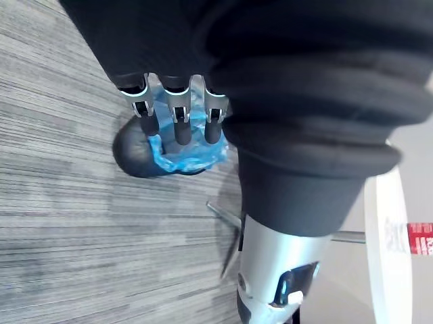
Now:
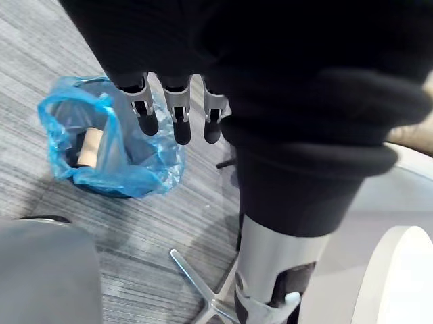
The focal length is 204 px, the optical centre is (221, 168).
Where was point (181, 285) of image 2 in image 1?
[220, 224]
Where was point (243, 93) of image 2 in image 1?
on the gripper
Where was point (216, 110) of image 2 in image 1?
on the gripper
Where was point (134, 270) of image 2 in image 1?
[190, 224]
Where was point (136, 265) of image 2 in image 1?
[189, 220]
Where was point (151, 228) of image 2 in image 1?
[190, 192]
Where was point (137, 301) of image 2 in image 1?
[198, 243]
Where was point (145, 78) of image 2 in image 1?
on the gripper
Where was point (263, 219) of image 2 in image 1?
on the gripper
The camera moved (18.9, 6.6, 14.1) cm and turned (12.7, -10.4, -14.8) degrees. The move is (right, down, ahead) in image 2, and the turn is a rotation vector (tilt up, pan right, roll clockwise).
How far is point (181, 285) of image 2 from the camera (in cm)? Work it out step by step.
Same point in image 1: (220, 224)
Lens distortion: small
With the camera's turn undone = (220, 224) rotated by (-12.7, 10.4, 14.8) degrees = (237, 280)
Disparity in x = 237 - 181 = 56 px
Pixels from centre = 237 - 221 = 16 px
Depth = (focal length * move right - pixels from centre * move ahead) / disparity = (204 * 18.9 - 16 * 14.1) / 56 = (3855.6 - 225.6) / 56 = 3630 / 56 = 64.8 cm
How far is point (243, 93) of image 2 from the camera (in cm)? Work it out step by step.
Same point in image 1: it moves with the camera, so can't triangulate
Estimated depth ~ 6.5 cm
